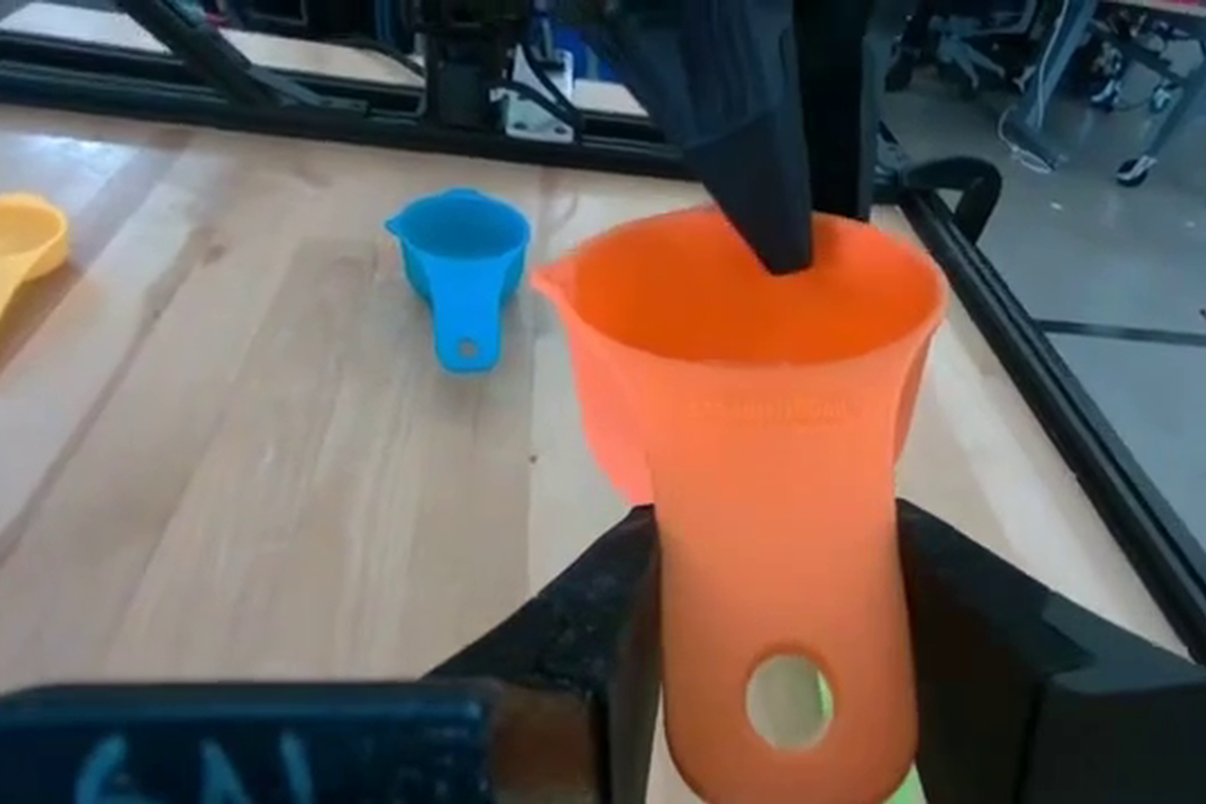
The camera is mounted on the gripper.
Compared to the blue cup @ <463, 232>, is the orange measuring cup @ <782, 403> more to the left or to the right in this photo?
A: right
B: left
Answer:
A
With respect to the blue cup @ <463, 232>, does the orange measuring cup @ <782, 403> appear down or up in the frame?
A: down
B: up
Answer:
A
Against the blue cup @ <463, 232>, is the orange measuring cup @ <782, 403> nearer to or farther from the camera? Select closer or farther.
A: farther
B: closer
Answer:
B
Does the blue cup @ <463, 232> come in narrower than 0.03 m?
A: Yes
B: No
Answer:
B
